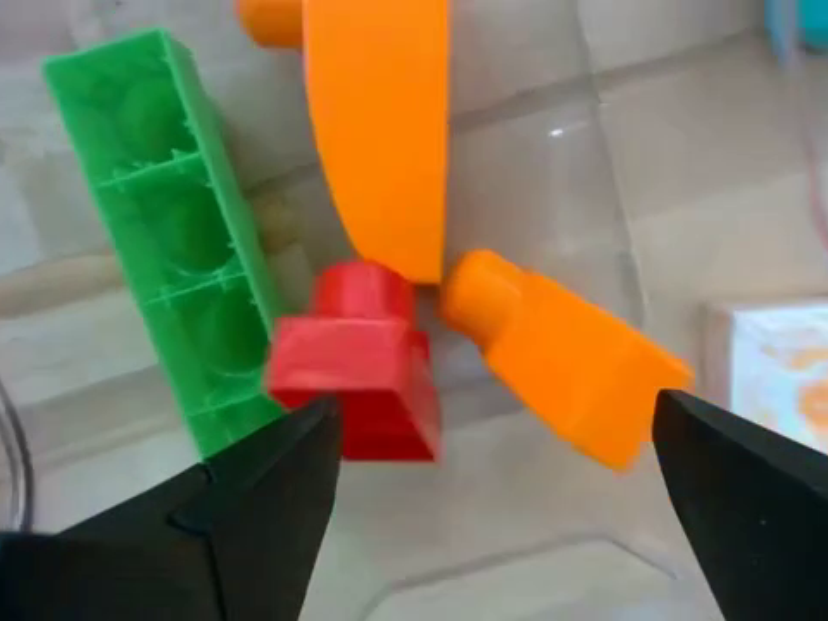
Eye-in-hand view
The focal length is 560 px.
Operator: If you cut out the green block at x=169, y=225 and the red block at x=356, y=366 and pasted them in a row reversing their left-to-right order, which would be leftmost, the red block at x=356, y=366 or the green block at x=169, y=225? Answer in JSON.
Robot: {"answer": "the red block"}
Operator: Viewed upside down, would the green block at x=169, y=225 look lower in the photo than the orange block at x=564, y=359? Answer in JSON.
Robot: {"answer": "yes"}
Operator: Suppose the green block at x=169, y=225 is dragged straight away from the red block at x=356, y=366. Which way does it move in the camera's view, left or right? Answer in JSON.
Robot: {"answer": "left"}
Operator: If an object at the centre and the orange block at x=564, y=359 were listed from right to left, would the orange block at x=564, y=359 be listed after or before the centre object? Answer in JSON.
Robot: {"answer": "before"}
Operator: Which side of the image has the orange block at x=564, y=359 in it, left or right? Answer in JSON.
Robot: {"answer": "right"}
